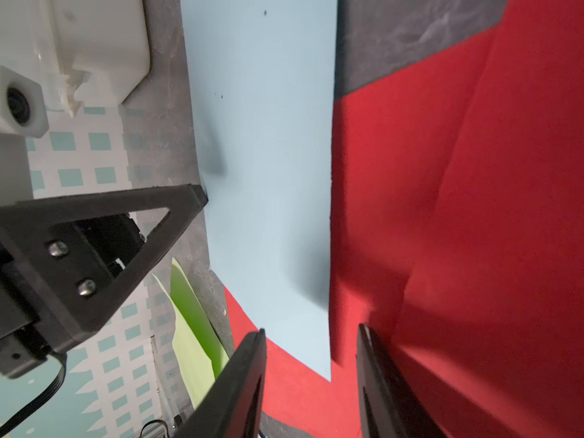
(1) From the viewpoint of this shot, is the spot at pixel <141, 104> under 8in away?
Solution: No.
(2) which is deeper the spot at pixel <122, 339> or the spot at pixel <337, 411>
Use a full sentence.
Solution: Seen from the camera, of the spot at pixel <122, 339> and the spot at pixel <337, 411> the further one is the spot at pixel <122, 339>.
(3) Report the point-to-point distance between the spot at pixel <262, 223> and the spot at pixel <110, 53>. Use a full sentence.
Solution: The distance separating the spot at pixel <262, 223> and the spot at pixel <110, 53> is roughly 8.8in.
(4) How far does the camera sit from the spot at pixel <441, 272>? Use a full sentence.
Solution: From the lens, the spot at pixel <441, 272> is about 2.7in away.
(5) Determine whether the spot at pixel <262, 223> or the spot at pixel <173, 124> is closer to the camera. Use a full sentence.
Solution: Of the spot at pixel <262, 223> and the spot at pixel <173, 124>, nearest the camera position is the spot at pixel <262, 223>.
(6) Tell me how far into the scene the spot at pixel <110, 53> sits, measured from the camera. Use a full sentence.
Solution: Judging by eye, the spot at pixel <110, 53> is 9.0in from the camera.
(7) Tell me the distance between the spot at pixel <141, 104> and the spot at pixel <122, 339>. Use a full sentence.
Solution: Measured point to point, the spot at pixel <141, 104> and the spot at pixel <122, 339> are 21.4in apart.
